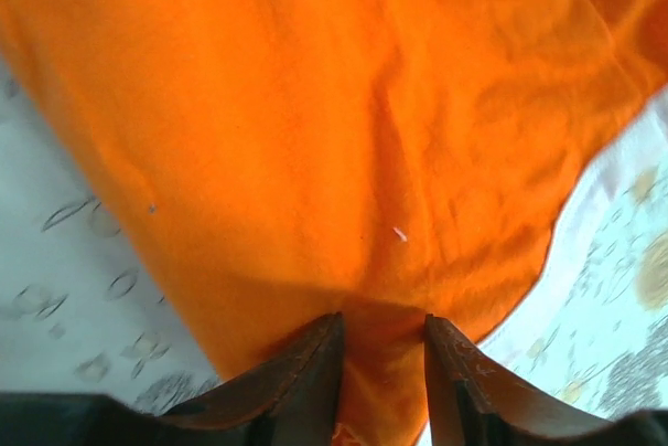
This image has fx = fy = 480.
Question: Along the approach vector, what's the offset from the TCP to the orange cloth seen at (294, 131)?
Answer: Around 1.0 in to go.

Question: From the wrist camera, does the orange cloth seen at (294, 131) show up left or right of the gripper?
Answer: I'd say left.

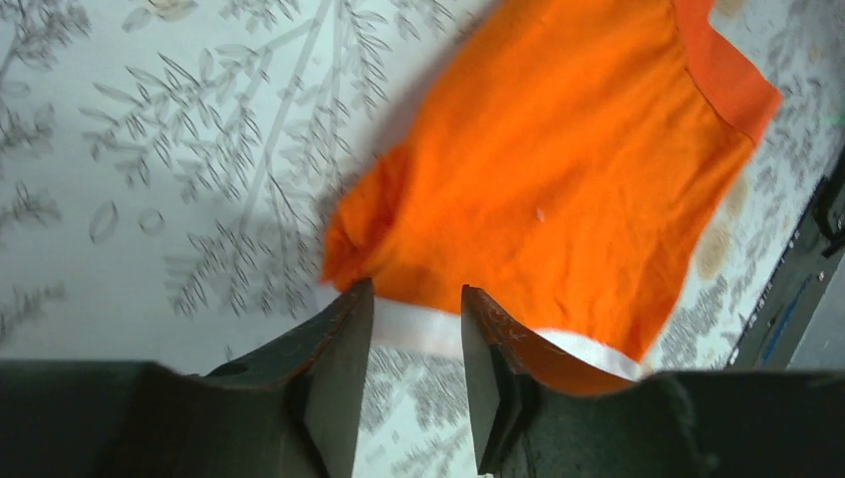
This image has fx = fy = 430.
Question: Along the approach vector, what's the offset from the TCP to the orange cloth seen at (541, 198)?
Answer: Around 1.9 in to go.

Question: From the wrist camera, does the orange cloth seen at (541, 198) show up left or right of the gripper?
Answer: I'd say right.

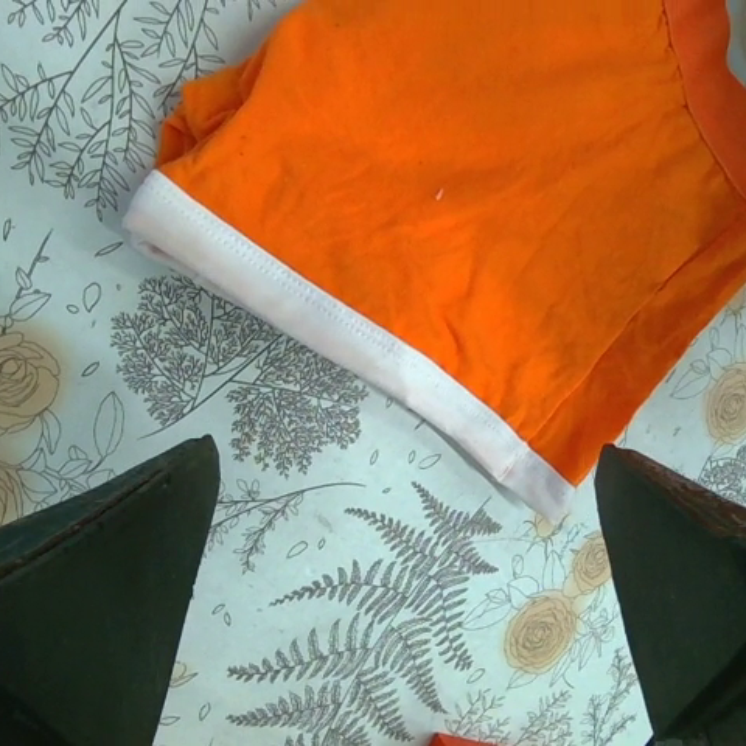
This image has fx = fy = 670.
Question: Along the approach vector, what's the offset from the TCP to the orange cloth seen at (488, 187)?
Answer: Around 4.8 in to go.

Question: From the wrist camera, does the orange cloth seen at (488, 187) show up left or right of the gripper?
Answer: I'd say right.

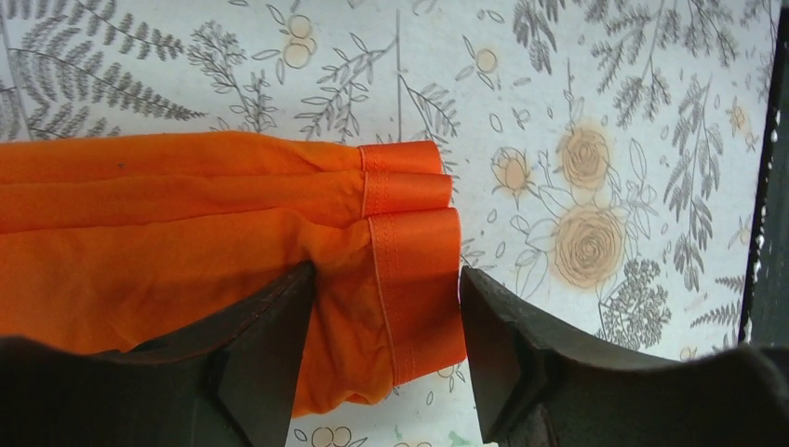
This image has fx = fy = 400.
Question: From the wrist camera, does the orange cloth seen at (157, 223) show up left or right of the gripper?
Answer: I'd say left.

